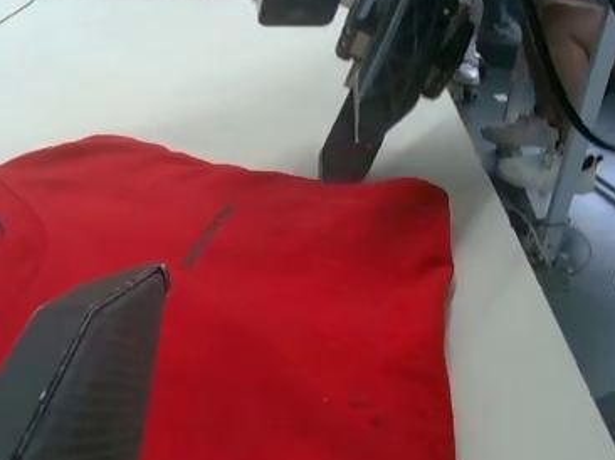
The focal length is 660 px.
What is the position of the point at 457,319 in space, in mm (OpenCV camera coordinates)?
(58, 35, 254)

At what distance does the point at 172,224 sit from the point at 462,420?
6.29 inches

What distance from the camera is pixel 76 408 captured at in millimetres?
67

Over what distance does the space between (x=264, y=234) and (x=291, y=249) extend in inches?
0.68

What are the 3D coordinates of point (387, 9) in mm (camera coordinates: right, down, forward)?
(36, -99, 294)

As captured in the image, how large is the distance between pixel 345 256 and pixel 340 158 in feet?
0.256

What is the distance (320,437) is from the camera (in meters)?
0.199

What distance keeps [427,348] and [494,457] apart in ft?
0.161

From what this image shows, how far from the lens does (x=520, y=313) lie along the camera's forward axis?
0.855ft

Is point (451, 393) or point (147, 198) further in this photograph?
point (147, 198)

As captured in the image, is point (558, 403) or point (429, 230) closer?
point (558, 403)

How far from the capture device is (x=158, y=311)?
3.83 inches

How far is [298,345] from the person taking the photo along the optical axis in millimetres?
235

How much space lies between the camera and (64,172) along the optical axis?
34.8cm

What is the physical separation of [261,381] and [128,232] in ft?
0.376

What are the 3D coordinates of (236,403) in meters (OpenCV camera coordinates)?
(-0.022, 0.055, 0.208)

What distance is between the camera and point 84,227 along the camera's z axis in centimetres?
30.0

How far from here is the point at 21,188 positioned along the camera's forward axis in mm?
330

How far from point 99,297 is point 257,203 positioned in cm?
24.5

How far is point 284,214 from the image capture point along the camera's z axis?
315 millimetres

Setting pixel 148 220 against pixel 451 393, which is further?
pixel 148 220
